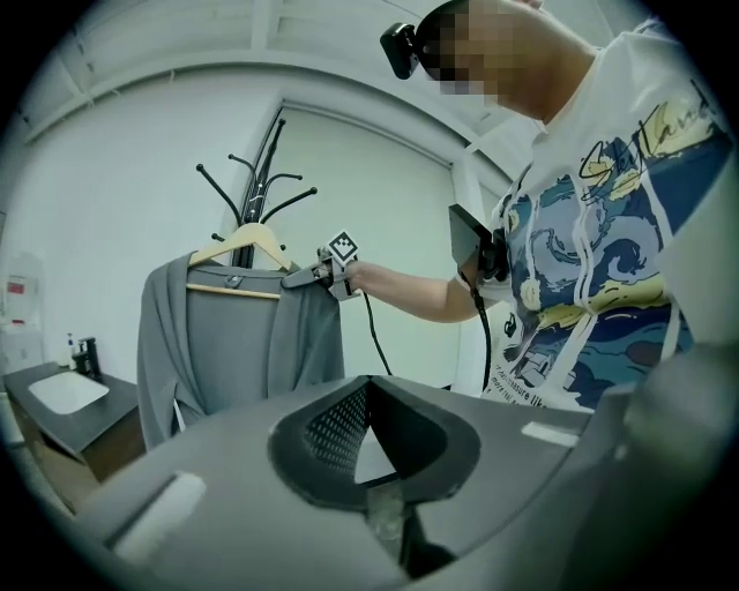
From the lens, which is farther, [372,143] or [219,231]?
[372,143]

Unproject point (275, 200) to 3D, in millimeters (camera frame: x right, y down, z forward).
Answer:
(-515, -504, 815)

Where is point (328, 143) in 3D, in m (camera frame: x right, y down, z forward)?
(-0.277, -0.993, 0.935)

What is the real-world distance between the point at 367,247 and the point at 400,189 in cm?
52.7

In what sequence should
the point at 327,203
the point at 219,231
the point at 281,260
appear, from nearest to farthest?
1. the point at 281,260
2. the point at 219,231
3. the point at 327,203

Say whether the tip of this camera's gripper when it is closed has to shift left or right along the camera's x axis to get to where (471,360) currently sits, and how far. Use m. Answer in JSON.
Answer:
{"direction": "right", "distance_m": 0.743}

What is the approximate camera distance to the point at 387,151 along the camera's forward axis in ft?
3.627

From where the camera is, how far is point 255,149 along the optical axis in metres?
0.763

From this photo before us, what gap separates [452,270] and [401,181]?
0.757 meters

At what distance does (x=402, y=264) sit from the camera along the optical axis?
1085mm

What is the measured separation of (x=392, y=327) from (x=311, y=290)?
27.82 inches

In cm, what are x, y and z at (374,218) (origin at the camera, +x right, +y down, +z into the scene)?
(2.8, -45.9, 103.0)

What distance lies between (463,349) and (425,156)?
1.625m

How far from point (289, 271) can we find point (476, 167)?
1958 millimetres

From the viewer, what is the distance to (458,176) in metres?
1.248

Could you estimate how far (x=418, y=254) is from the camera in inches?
44.76

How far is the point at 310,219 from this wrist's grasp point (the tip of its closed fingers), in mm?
956

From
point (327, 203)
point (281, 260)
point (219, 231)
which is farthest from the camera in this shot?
point (327, 203)

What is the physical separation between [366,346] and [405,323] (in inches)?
11.20

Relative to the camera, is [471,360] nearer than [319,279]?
No

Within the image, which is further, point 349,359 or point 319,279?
point 349,359

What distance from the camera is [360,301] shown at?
3.139 ft

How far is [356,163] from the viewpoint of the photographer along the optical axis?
1.006 metres

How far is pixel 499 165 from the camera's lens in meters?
1.309

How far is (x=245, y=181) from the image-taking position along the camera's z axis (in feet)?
2.452

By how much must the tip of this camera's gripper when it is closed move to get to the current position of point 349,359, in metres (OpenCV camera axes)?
(-0.123, 0.314, 0.808)

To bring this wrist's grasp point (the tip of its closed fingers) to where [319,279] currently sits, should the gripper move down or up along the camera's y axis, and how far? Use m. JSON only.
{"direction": "up", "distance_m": 0.083}
